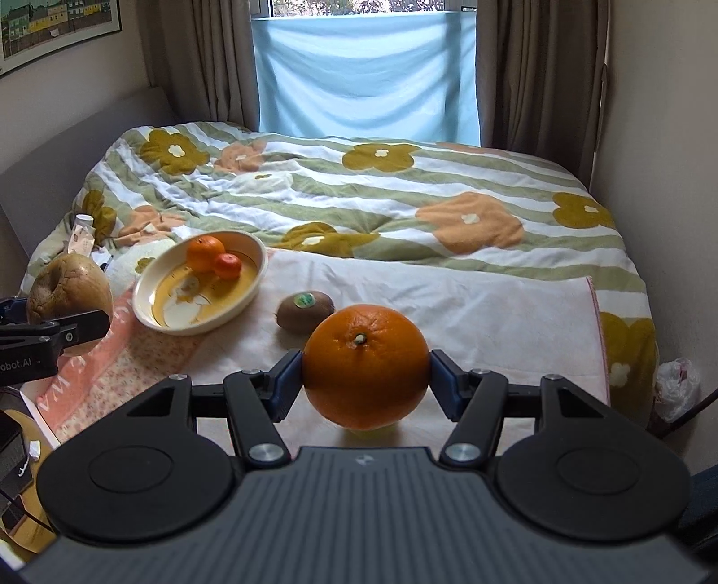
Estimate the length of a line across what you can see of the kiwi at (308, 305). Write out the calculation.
Physical size ≈ 5.8 cm
Edge pixels: (283, 329), (322, 292)
Apparent size = √((322 - 283)² + (329 - 292)²) = 54 px
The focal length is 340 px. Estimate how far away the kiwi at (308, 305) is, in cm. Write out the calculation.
Depth = focal length × physical size / apparent size = 340 × 5.8 / 54 = 36.5 cm
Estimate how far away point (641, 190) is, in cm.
77.1
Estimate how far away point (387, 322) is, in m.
0.13
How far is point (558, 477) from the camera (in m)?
0.04
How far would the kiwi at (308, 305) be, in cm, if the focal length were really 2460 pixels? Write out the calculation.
Depth = focal length × physical size / apparent size = 2460 × 5.8 / 54 = 264.2 cm
